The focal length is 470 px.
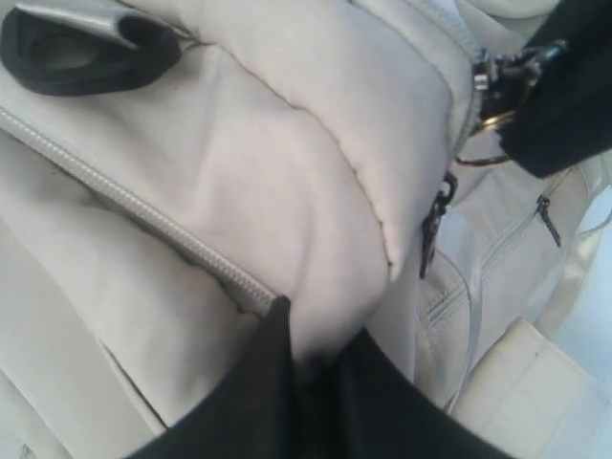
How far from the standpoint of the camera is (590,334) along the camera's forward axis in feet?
1.202

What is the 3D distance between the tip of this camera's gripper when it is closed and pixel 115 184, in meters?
0.064

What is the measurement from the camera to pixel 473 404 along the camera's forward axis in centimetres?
28.4

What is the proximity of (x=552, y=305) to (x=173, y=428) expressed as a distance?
14.14 inches

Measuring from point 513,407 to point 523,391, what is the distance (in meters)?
0.015

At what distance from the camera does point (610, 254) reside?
16.19 inches

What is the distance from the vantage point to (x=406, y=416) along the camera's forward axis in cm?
6.9

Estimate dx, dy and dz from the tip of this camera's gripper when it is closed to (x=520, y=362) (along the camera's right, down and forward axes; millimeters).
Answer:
(139, 69, 190)

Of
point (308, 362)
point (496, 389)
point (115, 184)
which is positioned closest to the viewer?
point (308, 362)

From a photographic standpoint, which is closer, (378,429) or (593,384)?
(378,429)

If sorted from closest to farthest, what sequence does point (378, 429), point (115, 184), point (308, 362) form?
point (378, 429) → point (308, 362) → point (115, 184)

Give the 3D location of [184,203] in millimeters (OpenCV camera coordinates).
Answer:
(-31, -1, 124)

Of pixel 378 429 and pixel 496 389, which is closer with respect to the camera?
pixel 378 429

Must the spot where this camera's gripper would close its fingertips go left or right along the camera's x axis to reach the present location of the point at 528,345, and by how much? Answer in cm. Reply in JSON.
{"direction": "right", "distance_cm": 14.8}

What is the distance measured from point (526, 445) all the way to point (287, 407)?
0.928ft

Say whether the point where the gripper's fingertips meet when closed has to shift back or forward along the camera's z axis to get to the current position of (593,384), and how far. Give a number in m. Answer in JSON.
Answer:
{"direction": "forward", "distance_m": 0.203}

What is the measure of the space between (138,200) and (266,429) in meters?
0.077

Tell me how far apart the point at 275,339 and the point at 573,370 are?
1.019 ft

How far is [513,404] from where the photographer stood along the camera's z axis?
29.6cm

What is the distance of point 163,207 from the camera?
0.405ft

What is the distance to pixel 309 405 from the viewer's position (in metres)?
0.089

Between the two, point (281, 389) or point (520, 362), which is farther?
point (520, 362)

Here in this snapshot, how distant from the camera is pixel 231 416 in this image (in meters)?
0.069

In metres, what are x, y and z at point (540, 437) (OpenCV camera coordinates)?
(0.148, 0.143, 0.297)

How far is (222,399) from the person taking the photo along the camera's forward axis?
0.074 m

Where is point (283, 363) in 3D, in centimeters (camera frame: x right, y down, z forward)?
(-0.4, 2.8, 8.5)
